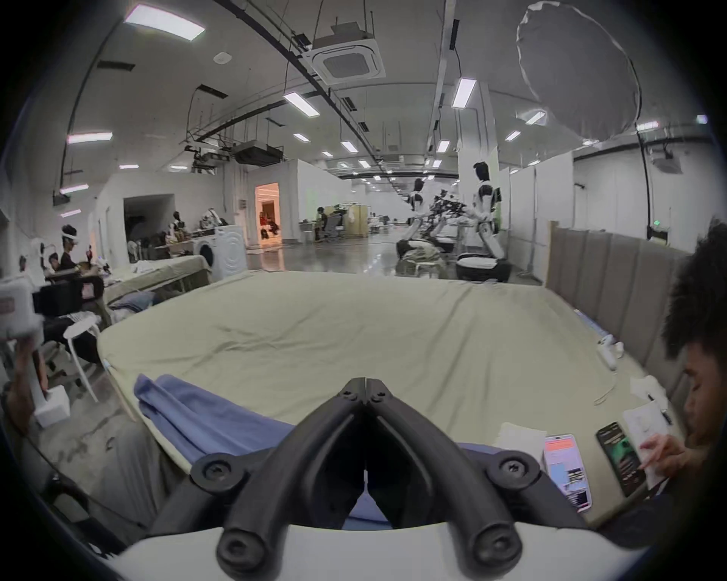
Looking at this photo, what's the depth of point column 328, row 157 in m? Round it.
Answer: 7.8 m
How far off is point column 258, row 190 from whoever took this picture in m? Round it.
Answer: 7.1 m
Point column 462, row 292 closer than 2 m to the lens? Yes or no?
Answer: yes
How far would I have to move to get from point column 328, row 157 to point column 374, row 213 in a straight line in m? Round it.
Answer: 3.1 m
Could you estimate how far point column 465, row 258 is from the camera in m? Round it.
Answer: 2.5 m
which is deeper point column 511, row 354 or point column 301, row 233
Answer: point column 301, row 233
